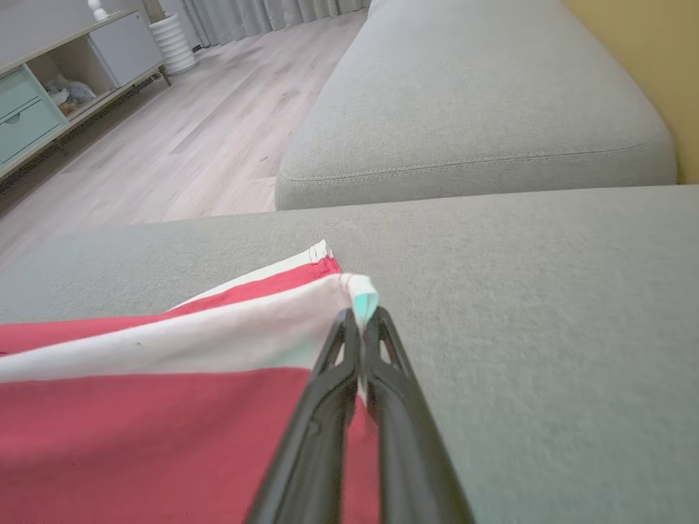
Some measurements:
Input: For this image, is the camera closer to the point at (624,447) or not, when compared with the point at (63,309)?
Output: Yep.
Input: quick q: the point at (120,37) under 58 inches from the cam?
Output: Nope.
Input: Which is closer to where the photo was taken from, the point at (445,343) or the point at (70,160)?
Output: The point at (445,343).
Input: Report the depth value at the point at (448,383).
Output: 8.1 inches.
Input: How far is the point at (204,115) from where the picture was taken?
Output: 81.1 inches.
